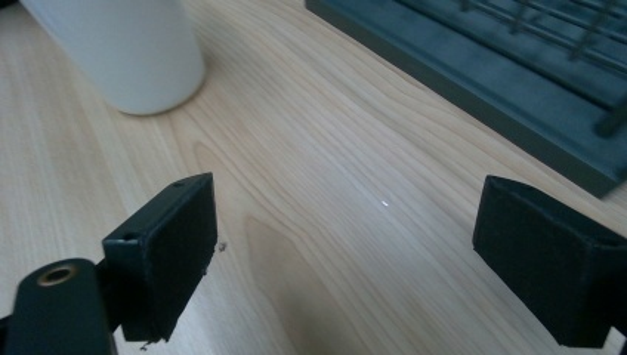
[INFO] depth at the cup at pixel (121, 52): 6.3 inches
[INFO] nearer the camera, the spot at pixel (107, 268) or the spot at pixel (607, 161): the spot at pixel (107, 268)
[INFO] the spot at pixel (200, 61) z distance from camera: 7.9 inches
